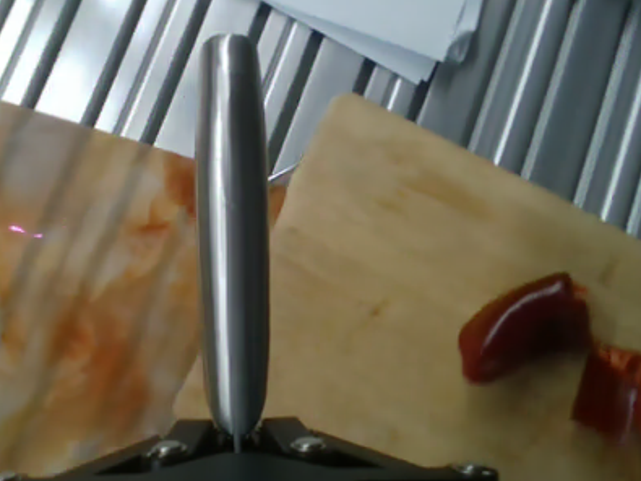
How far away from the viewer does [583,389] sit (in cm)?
46.1

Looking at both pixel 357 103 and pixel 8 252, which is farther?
pixel 357 103

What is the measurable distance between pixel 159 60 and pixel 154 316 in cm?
16.9

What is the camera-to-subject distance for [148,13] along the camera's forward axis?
18.97 inches

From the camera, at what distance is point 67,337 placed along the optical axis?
445mm

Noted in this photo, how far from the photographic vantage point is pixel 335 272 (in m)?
0.462

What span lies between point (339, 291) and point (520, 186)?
13.7 cm

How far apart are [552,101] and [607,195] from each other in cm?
7.4

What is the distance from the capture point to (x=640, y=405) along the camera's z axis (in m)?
0.457

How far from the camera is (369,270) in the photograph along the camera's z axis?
465 mm

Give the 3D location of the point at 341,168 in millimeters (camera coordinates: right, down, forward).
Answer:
(13, -46, 471)

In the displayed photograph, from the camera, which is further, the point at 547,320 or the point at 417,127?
the point at 417,127

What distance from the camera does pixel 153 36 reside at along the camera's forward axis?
0.481 metres

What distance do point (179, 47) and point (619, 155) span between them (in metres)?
0.308

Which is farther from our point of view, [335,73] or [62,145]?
[335,73]

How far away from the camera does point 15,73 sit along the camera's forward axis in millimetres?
462

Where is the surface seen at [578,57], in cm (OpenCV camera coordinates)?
(17.8, -12.7, 52.6)

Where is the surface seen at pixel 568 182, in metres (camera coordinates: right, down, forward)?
(0.166, -0.039, 0.513)

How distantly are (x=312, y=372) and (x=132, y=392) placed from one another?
11.2 cm

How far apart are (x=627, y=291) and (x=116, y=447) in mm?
337

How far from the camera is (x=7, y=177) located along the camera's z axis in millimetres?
451
